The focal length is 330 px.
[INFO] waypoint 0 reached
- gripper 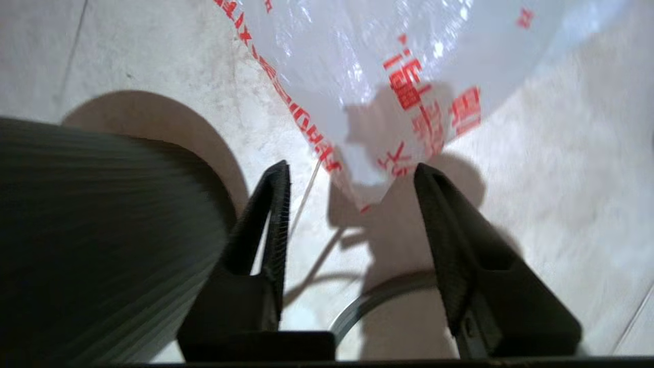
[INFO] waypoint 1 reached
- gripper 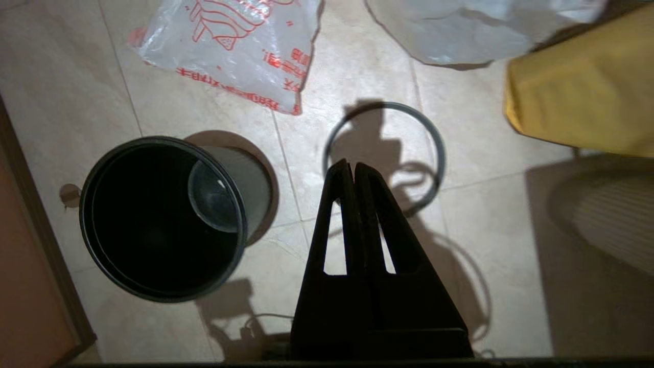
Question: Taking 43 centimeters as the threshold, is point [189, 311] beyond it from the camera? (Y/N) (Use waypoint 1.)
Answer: Y.

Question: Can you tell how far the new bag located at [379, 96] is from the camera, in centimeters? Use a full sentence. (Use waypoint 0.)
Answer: In camera coordinates, the new bag located at [379, 96] has a depth of 20.0 centimeters.

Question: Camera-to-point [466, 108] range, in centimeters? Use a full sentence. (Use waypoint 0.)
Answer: The camera is separated from point [466, 108] by 20.7 centimeters.

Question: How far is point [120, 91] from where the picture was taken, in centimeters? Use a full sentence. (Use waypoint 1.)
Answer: The image puts point [120, 91] at a depth of 72.6 centimeters.

